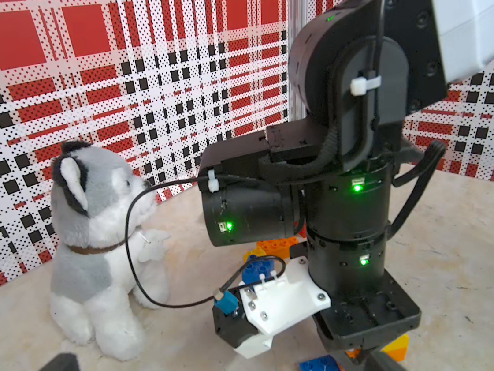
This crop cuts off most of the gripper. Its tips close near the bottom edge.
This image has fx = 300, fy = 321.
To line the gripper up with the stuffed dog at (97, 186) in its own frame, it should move 13 cm left and 4 cm down.
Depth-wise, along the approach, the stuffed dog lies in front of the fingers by 22 cm.
